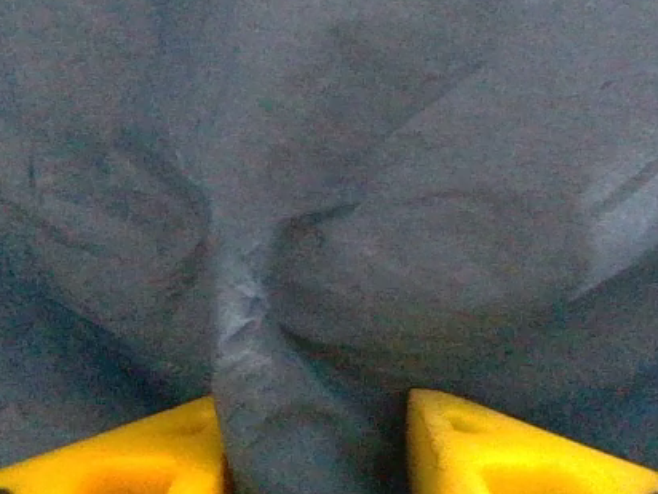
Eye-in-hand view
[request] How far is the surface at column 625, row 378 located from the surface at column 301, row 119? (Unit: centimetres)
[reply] 5.9 centimetres
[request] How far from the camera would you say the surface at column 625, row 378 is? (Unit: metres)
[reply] 0.092 metres
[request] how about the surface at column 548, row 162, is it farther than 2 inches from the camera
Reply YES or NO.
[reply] YES
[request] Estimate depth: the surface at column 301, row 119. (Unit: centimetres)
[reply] 8.0 centimetres
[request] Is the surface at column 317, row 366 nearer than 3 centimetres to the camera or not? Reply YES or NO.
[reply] NO
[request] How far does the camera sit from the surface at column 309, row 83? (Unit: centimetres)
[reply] 7.9 centimetres
